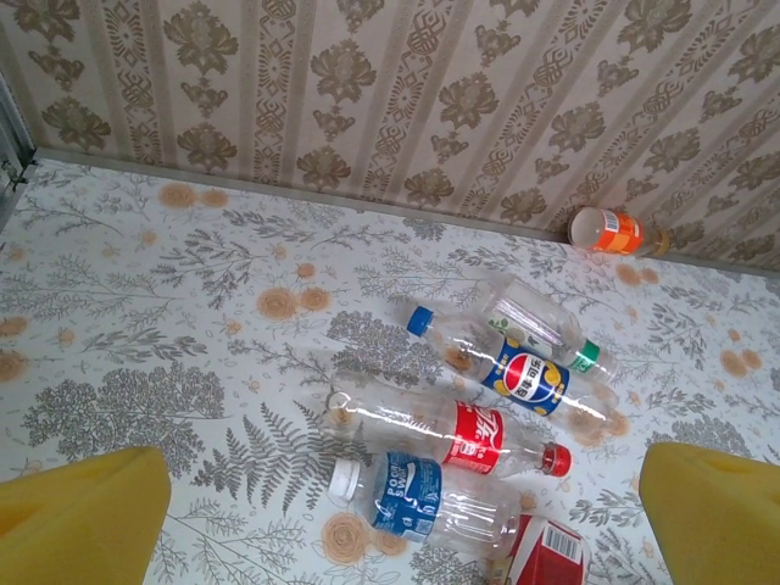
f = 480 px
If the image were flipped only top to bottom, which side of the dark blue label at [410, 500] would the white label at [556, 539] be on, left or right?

Right.

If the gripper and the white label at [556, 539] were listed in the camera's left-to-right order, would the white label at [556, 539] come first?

No.

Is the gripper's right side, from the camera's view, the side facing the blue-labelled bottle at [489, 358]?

Yes.

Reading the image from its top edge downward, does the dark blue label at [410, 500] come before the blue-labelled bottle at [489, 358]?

No.

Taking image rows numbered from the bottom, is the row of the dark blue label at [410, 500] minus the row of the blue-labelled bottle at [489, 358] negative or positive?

Negative.

